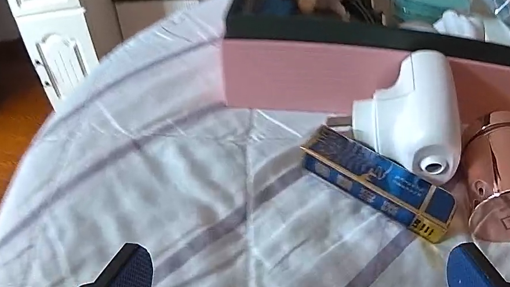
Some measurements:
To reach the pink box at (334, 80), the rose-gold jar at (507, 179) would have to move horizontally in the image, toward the left.
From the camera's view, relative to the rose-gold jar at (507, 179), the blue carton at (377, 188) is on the left.
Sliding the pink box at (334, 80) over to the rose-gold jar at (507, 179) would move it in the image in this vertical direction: down.
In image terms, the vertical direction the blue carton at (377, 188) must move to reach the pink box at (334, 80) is up.
